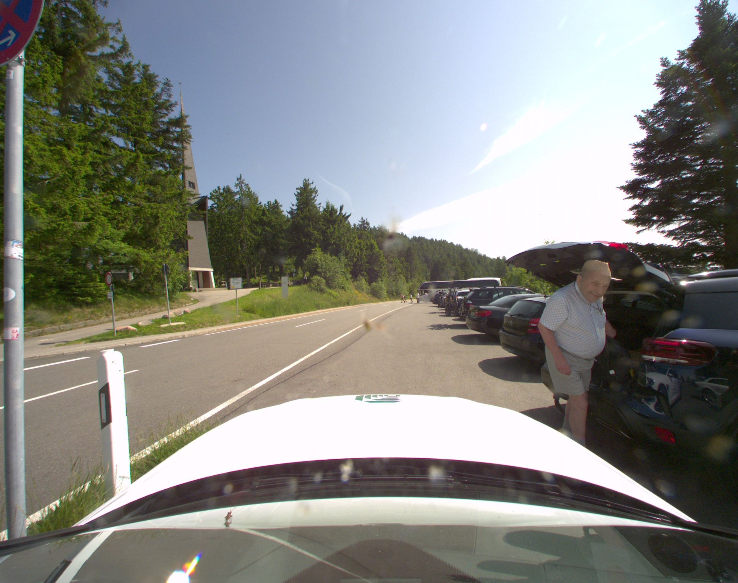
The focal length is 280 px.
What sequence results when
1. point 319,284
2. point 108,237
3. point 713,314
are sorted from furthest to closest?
point 319,284 → point 108,237 → point 713,314

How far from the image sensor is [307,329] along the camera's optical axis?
1248 cm

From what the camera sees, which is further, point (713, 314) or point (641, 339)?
point (713, 314)

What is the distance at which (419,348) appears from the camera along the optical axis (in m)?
7.36

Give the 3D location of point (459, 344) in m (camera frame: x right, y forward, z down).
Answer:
(2.36, 7.66, 1.51)

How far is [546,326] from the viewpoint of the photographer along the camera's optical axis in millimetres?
2443

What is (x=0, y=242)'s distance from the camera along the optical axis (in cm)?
1068

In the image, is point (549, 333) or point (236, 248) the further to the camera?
point (236, 248)

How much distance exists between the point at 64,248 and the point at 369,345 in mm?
18440

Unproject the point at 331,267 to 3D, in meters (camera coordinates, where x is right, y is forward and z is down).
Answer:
(-6.74, 43.87, -3.54)

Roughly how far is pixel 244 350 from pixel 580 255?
7981 mm

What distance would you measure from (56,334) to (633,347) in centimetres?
2096

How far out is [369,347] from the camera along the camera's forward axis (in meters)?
7.63

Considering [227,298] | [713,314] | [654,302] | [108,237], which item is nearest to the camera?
[654,302]

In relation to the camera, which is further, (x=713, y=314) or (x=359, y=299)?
(x=359, y=299)

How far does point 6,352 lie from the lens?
10271 millimetres

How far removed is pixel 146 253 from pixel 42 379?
1693cm

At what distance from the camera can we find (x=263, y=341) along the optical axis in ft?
30.9

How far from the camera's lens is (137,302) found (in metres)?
19.4

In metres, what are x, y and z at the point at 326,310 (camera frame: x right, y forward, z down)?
(-4.99, 28.81, 2.13)

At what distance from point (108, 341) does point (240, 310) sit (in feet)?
34.1

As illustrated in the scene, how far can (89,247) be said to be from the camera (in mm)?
15051

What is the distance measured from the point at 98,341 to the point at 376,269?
202 feet
